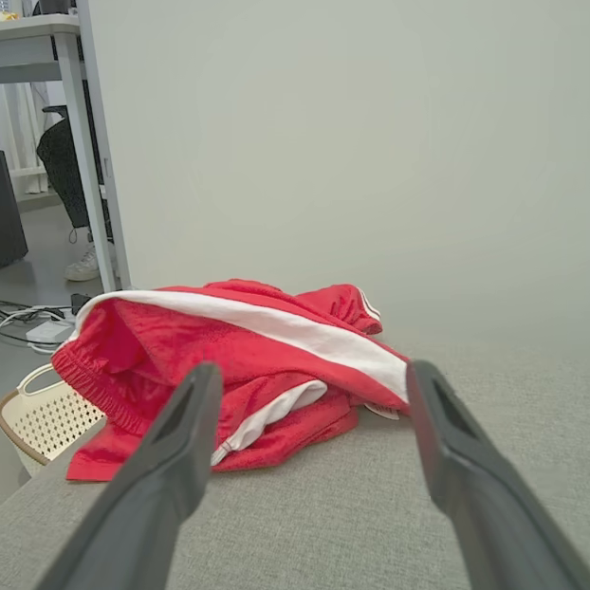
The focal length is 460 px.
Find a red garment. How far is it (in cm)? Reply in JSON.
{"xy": [292, 351], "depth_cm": 31.2}
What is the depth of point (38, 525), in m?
0.276
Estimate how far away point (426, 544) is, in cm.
25.2
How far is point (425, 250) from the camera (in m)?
0.800
